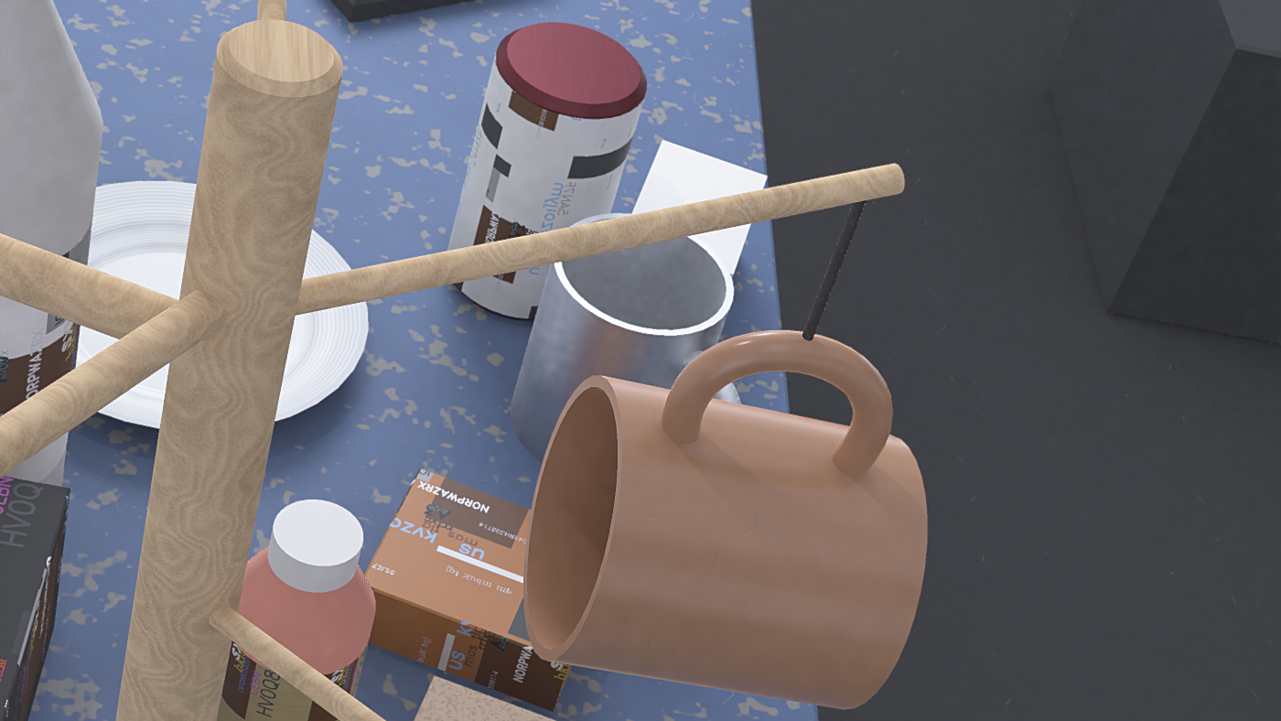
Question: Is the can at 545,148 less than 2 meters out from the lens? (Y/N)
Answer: Y.

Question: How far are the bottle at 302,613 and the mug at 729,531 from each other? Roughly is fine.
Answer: 0.25 meters.

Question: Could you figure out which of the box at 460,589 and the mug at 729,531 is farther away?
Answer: The box.

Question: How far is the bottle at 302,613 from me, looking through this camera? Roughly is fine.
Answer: 0.78 meters.

